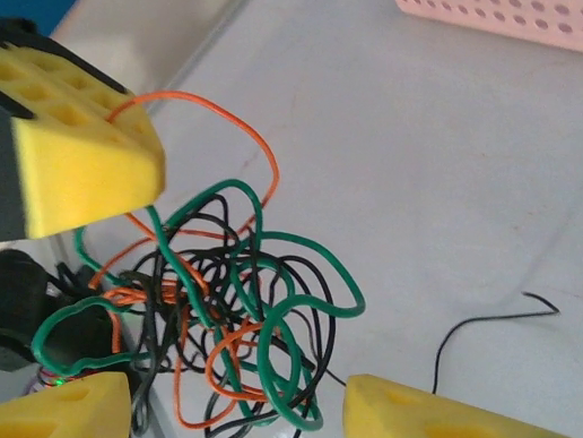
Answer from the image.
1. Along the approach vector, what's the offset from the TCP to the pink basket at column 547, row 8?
22.4 centimeters
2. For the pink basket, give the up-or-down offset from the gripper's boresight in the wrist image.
up: 7.5 centimeters
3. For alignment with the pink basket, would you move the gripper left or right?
right
